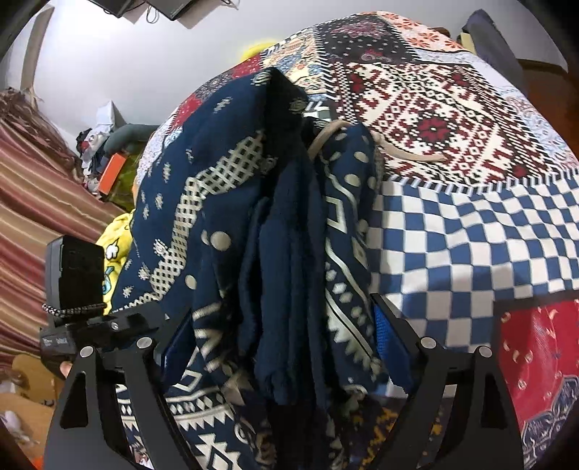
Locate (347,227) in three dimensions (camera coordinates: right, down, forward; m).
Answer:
(0.031, -0.005, 0.102)

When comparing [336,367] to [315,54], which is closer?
[336,367]

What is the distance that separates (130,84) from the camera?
2.912 ft

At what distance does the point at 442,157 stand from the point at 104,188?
1585 mm

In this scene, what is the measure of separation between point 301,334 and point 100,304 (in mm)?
219

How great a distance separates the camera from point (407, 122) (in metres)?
0.18

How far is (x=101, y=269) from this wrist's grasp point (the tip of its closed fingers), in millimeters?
211

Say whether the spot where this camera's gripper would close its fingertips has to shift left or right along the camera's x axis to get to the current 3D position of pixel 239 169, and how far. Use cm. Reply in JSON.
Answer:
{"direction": "left", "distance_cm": 2.1}

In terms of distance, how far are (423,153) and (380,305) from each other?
0.16 metres

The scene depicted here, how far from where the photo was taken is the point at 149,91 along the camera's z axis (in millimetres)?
970

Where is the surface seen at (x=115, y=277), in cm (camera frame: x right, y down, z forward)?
(-34.7, 8.0, 36.6)

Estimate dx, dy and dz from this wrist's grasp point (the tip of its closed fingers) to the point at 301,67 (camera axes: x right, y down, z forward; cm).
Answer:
(2.4, -26.3, 10.0)

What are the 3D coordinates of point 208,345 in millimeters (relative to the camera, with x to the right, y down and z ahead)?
(-31, 45, 82)

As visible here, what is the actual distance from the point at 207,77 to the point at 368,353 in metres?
1.35

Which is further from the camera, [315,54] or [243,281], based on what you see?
[315,54]

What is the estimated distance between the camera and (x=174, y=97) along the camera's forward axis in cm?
103.9

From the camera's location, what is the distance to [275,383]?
8.0cm

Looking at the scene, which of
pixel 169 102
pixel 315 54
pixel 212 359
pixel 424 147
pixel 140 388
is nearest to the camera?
pixel 140 388

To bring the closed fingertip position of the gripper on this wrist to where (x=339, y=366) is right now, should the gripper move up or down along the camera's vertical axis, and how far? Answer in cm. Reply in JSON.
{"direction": "down", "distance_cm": 2.1}

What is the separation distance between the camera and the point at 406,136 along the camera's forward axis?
0.600 ft

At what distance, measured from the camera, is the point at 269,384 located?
0.269ft

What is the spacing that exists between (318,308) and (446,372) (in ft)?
0.19

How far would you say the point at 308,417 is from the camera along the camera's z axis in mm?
87

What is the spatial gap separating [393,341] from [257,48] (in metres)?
1.21

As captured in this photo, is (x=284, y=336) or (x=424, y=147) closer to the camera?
(x=284, y=336)

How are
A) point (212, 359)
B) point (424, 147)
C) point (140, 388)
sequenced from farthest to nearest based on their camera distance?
1. point (424, 147)
2. point (212, 359)
3. point (140, 388)

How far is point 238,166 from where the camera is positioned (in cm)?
9.8
